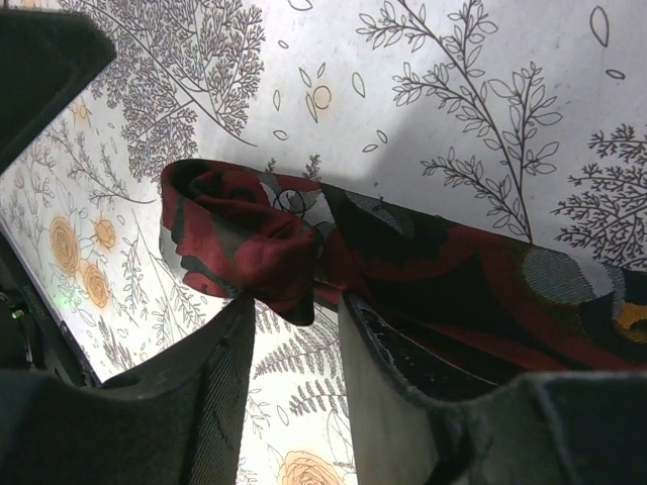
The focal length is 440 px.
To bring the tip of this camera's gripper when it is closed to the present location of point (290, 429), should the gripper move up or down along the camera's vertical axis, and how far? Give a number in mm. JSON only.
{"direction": "down", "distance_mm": 60}

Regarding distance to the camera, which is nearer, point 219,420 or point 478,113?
point 219,420

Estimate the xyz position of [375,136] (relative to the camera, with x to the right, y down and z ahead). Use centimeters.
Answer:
(1.6, -3.3, 13.7)

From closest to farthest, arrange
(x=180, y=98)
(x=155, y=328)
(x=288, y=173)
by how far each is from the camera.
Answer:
(x=288, y=173), (x=180, y=98), (x=155, y=328)

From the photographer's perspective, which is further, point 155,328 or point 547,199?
point 155,328

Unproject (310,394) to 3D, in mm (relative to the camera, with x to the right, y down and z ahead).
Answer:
(-5, 61, 173)

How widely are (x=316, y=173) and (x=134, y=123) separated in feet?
0.357

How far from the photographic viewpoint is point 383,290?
13.0 cm

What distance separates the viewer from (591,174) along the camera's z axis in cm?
10.7

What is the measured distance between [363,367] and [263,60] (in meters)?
0.113

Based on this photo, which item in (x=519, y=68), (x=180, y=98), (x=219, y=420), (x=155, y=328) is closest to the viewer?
(x=219, y=420)

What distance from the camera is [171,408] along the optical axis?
55 mm

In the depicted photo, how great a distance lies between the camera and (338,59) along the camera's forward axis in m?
0.139

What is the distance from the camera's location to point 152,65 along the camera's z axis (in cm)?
19.0

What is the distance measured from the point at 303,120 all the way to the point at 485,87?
6.0 centimetres

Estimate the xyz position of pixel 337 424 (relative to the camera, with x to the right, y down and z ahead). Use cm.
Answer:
(0.5, 7.0, 16.8)

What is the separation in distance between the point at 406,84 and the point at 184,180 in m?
0.079

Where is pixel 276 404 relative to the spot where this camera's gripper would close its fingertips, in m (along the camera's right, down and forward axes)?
(-0.011, 0.049, 0.037)

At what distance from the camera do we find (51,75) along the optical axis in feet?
0.356

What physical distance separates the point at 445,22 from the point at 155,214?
153mm

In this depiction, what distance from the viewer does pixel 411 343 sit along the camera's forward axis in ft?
0.321

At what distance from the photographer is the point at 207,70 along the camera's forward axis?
172 millimetres

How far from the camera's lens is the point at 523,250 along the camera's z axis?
114 millimetres

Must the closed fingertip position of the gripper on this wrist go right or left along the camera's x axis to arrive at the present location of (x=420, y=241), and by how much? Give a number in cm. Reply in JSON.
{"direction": "right", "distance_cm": 3.6}

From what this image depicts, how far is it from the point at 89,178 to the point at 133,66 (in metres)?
0.075

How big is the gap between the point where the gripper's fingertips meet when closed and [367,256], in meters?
0.032
